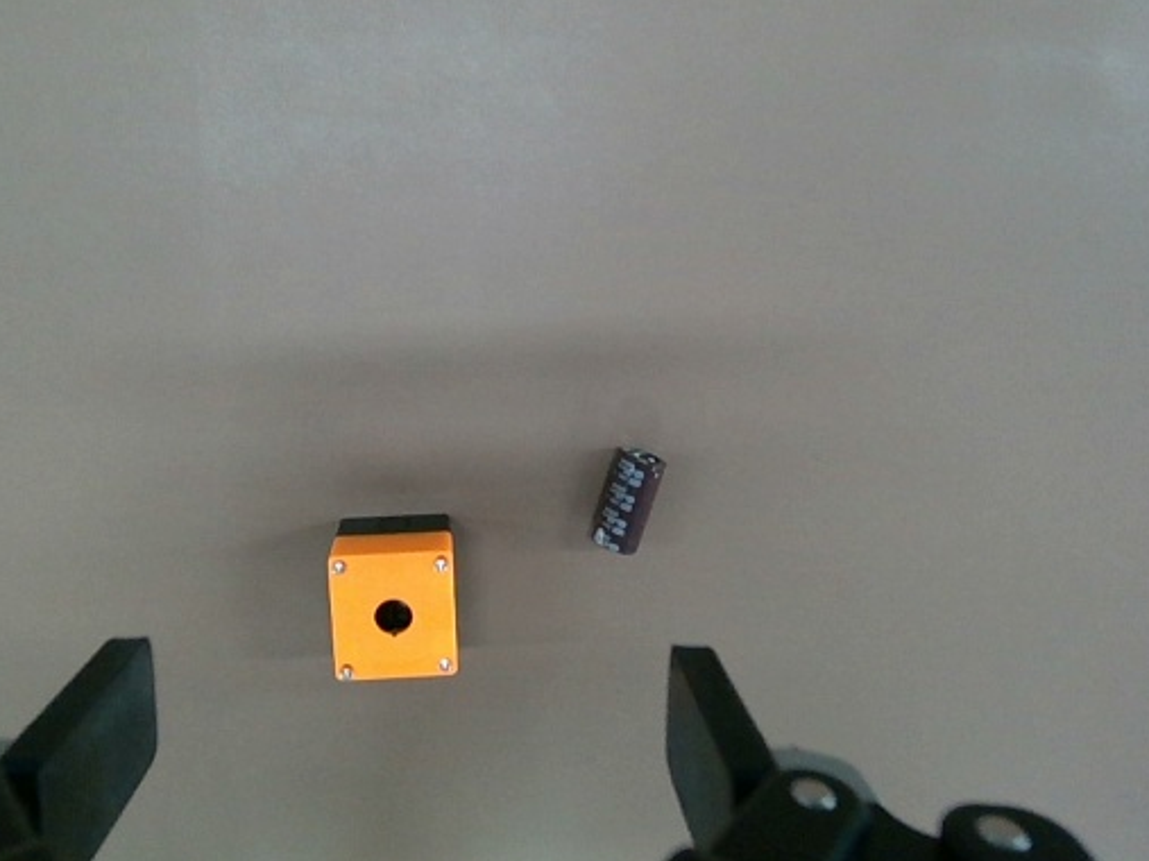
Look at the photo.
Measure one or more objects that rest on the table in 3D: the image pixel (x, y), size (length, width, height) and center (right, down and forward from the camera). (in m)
- orange box: [390, 581]; [0.082, 0.073, 0.063]; [-0.110, 0.097, 0.540] m
- black cylindrical capacitor: [633, 474]; [0.064, 0.029, 0.028]; [0.031, 0.042, 0.566] m

